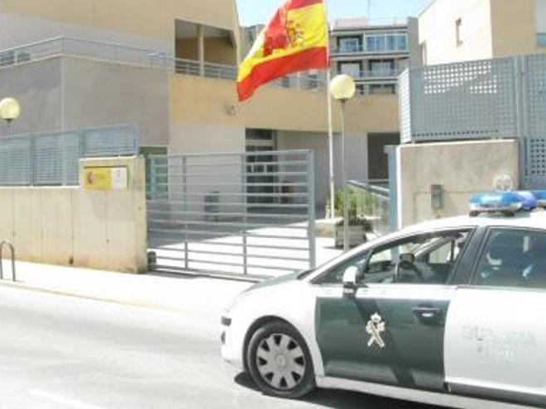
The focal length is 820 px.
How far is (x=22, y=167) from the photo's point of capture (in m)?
19.8

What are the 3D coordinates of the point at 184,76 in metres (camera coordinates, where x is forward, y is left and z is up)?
(28.90, 3.13, 4.51)

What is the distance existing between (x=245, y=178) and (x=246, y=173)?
0.32 meters

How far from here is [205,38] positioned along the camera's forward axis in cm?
3745

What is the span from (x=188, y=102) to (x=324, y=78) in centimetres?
1095

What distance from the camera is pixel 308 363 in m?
6.65

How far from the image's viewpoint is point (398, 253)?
685 cm

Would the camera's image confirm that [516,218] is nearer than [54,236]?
Yes

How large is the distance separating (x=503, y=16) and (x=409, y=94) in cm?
2300

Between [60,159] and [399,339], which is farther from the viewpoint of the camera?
[60,159]

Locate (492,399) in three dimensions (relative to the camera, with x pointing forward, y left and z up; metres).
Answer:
(5.66, -1.50, -1.34)

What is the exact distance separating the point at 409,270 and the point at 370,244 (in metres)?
0.42

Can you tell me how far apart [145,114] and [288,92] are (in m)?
9.57

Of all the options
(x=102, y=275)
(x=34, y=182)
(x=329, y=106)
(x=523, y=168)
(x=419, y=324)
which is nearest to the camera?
(x=419, y=324)

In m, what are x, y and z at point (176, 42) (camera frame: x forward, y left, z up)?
(37.74, 4.43, 7.45)

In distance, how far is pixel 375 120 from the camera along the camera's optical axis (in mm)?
40843

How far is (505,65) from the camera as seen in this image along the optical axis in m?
11.8

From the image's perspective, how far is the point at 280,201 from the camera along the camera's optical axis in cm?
3115

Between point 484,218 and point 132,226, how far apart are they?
10967mm

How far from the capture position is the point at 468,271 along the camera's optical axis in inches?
232

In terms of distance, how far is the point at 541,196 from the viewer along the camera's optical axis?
23.9 ft

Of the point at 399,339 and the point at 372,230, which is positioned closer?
the point at 399,339

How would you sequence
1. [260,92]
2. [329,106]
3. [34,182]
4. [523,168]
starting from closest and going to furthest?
[523,168] < [34,182] < [329,106] < [260,92]
